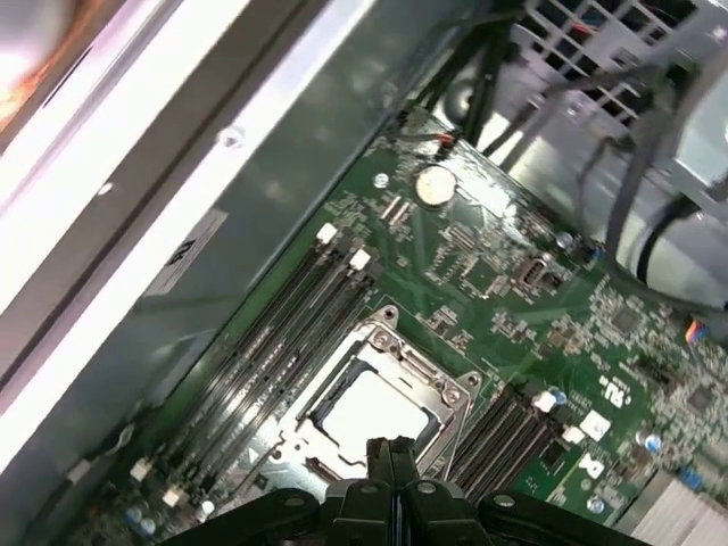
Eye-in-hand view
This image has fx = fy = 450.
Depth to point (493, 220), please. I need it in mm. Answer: 239 mm
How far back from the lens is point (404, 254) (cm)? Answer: 23.8 cm
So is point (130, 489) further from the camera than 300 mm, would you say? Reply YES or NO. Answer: NO
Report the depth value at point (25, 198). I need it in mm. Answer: 250 mm
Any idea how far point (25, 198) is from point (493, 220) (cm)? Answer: 25.9 cm
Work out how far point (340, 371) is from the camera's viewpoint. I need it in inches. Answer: 9.2 in
